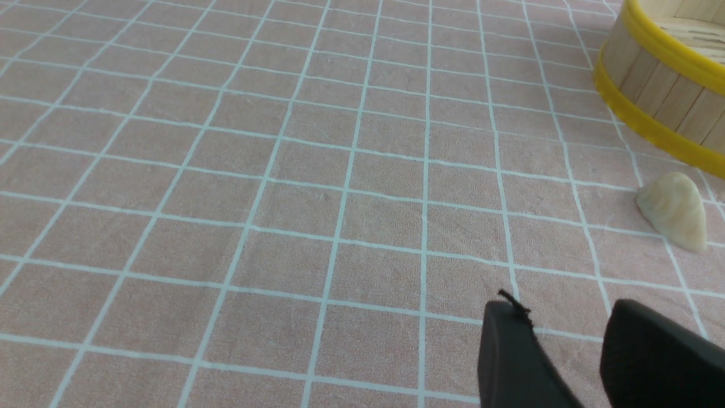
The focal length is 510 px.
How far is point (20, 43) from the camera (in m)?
0.38
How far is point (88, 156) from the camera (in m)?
0.30
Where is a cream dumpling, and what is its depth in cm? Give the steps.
Pixel: (673, 209)
Edge pixels: (658, 178), (695, 252)
Size in pixels = √((695 − 658)² + (252 − 178)²) = 83 px
True size ≈ 5.1 cm
Distance from the camera = focal length × true size / size in pixels = 510 × 5.1 / 83 = 31.3 cm
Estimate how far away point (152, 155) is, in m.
0.31
